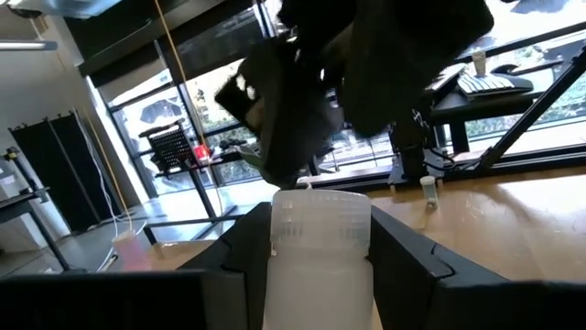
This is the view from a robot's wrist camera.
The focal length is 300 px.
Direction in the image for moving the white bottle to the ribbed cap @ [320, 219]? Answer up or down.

up

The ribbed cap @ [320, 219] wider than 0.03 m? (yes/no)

No

